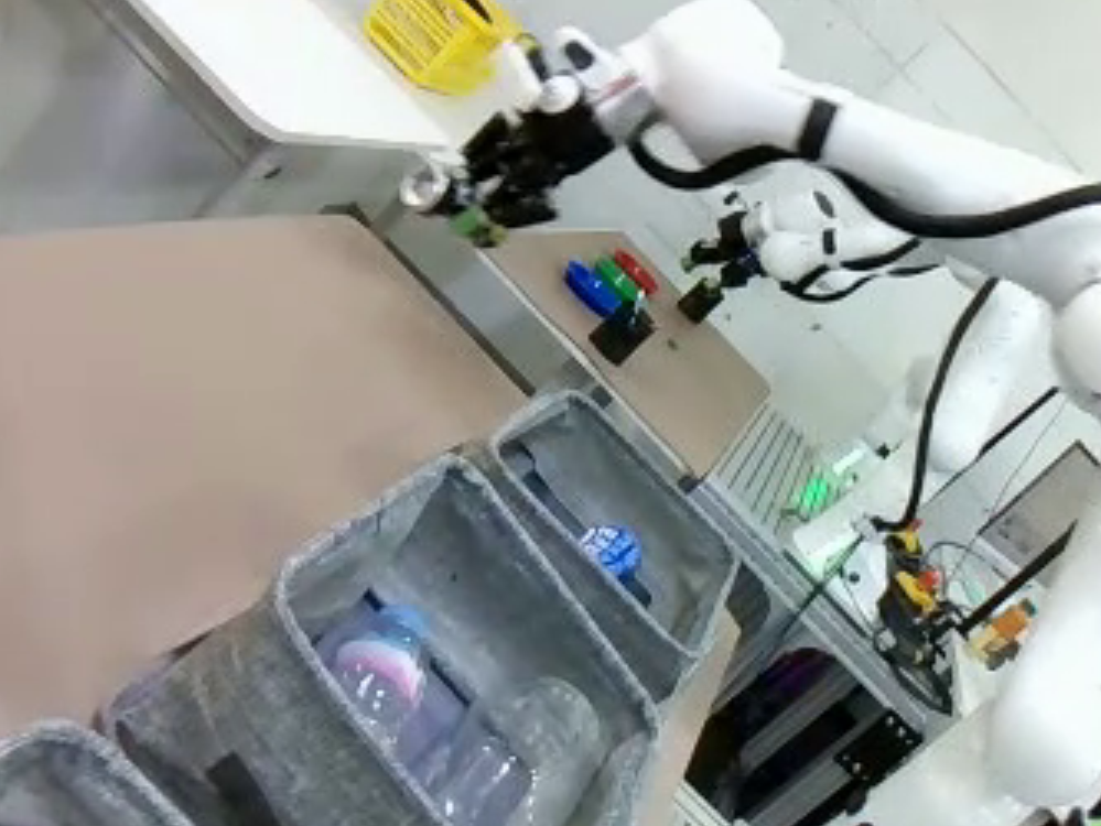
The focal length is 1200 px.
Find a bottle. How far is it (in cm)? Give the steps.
Position in the image: (378, 662)
Opposite edges: (357, 628), (421, 700)
Size in the image = √((421 − 357)² + (700 − 628)²) = 96 px
Real size ≈ 5.6 cm
Depth = focal length × real size / size in the image = 1200 × 5.6 / 96 = 70.0 cm
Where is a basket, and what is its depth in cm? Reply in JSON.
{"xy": [438, 24], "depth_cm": 208.0}
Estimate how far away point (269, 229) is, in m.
0.99
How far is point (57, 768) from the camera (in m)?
0.40
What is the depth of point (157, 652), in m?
0.56
